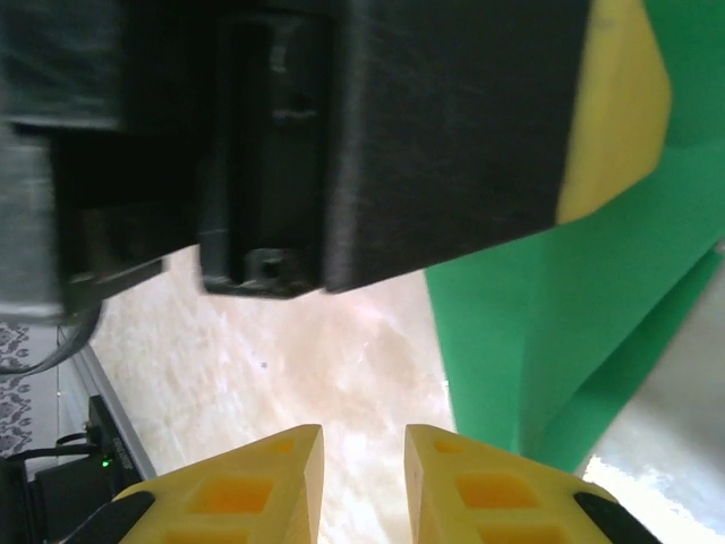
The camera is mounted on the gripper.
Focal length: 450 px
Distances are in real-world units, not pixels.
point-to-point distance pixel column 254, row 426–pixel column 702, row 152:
215 mm
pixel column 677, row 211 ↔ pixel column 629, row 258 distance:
13 mm
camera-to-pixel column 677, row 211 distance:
92 mm
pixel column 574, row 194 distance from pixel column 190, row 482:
71 mm
